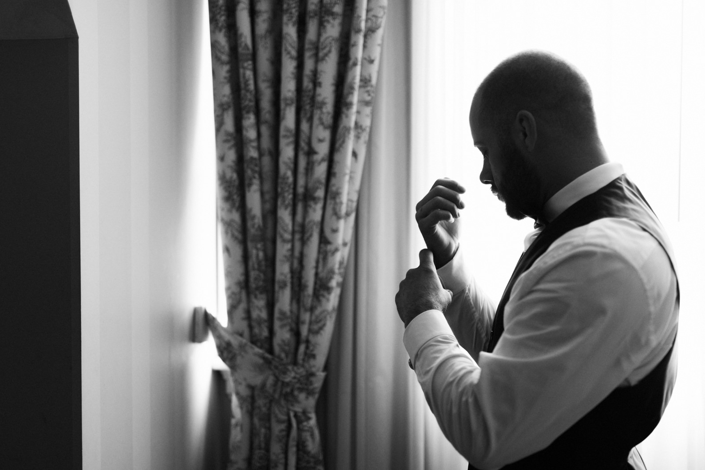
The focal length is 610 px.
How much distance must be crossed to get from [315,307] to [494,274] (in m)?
0.63

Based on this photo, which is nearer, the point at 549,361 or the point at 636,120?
the point at 549,361

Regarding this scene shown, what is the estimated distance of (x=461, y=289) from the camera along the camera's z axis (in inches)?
58.4

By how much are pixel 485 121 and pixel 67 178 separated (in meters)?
0.95

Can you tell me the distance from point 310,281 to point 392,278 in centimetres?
31

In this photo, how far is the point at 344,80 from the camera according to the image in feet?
6.86

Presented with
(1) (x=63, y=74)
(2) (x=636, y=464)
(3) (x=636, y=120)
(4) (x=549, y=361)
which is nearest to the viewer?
(4) (x=549, y=361)

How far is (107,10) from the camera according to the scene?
156 centimetres

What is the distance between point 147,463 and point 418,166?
129 cm

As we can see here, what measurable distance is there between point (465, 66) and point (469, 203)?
476 millimetres

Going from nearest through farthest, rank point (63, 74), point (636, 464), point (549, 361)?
point (549, 361)
point (636, 464)
point (63, 74)

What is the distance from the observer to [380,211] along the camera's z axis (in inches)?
85.6

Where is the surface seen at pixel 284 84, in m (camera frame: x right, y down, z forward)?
(-0.23, -0.50, 2.06)

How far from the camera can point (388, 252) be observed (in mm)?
2185

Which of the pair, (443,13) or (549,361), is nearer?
(549,361)

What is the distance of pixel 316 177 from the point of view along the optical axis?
2.06m

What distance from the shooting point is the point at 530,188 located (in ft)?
3.76

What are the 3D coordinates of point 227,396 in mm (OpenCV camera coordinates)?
(-484, 628, 2374)

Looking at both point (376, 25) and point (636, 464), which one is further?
point (376, 25)

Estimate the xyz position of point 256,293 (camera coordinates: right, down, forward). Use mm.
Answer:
(-329, 200, 2112)

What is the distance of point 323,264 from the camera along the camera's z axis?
6.82ft

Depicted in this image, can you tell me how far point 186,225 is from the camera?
211cm

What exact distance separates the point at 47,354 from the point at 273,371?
817 mm
